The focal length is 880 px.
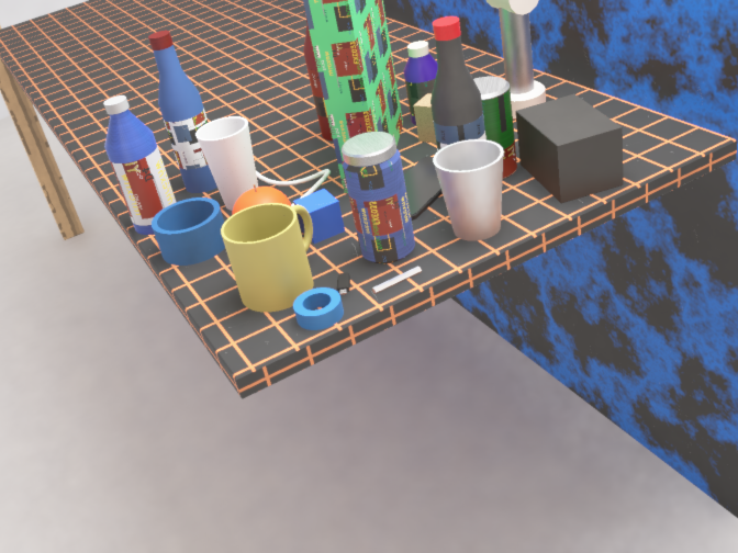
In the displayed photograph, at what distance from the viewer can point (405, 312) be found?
3.204 feet

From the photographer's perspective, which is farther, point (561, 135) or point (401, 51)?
point (401, 51)

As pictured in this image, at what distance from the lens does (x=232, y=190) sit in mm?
1188

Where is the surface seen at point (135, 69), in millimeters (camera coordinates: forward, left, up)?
(1828, 493, 438)

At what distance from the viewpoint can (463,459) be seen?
1753 mm

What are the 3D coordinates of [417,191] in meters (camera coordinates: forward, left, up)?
(1.146, -0.063, 0.111)

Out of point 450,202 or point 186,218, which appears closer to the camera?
point 450,202

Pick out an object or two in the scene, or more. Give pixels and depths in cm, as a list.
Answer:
- mug (269, 260): 95.2 cm
- jar (378, 196): 97.5 cm
- block (322, 215): 108.5 cm

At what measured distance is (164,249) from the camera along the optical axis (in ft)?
3.642

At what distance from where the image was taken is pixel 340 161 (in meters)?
1.167

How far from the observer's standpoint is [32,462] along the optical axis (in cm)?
196.1

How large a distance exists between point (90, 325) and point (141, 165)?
1371 millimetres

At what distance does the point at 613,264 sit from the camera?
154.9cm

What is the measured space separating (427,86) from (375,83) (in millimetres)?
153

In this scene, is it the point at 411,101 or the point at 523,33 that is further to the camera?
the point at 411,101

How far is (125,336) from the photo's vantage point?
232.2cm

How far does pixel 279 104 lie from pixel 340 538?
31.69 inches

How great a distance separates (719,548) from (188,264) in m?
1.015
